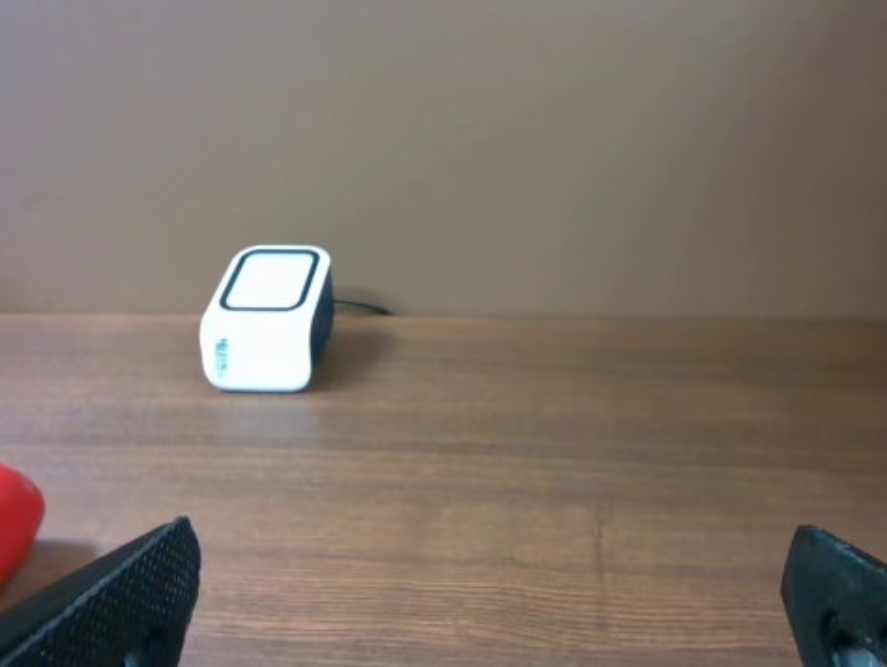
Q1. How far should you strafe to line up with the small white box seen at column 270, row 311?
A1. Left by 18.1 cm.

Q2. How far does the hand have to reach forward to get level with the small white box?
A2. Approximately 37.8 cm.

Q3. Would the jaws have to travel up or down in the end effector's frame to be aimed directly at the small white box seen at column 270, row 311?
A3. Down.

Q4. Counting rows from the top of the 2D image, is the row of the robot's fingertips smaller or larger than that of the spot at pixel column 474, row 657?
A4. Smaller.

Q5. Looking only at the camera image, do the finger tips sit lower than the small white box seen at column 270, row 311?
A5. Yes.

